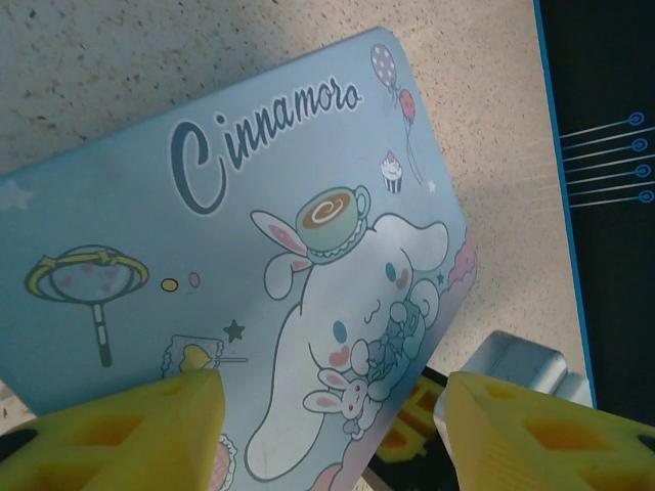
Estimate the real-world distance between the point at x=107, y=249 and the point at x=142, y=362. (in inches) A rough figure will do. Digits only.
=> 1
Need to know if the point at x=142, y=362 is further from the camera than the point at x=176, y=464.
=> yes
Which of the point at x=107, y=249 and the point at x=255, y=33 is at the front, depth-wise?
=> point at x=107, y=249
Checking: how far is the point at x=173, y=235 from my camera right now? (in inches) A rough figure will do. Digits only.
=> 4
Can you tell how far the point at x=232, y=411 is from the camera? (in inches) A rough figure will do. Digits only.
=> 4
